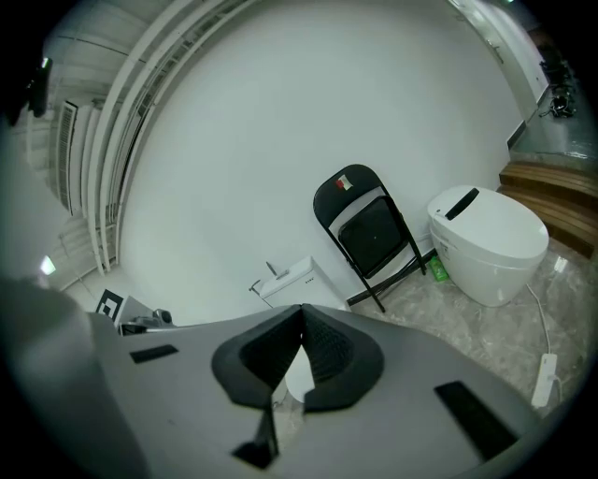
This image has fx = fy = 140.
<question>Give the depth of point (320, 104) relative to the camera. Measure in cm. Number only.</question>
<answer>67.9</answer>
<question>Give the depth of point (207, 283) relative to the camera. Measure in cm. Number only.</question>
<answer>126.4</answer>
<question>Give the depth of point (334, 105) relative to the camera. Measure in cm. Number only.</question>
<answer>67.1</answer>
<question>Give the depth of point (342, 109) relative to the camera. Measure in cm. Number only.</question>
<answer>67.6</answer>
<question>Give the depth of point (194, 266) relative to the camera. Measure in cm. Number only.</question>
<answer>121.8</answer>
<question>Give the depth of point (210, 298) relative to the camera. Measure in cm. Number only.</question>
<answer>134.5</answer>
